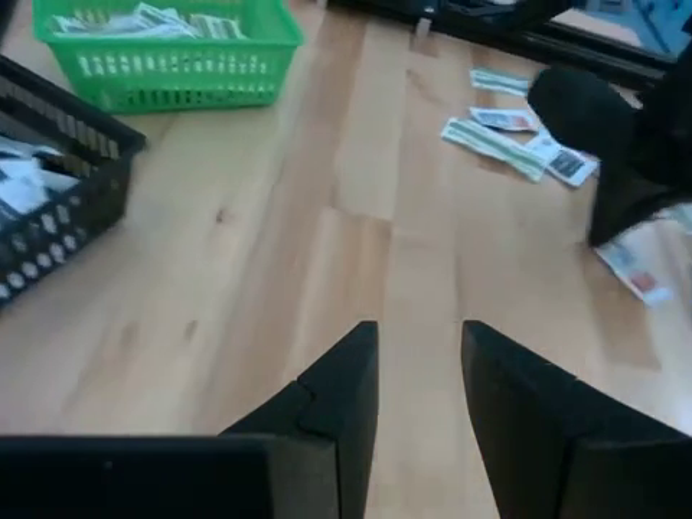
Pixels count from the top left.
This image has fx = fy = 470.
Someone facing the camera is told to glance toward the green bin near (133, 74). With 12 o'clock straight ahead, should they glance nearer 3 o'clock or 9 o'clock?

3 o'clock

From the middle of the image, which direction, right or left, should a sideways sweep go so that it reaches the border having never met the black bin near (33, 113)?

right

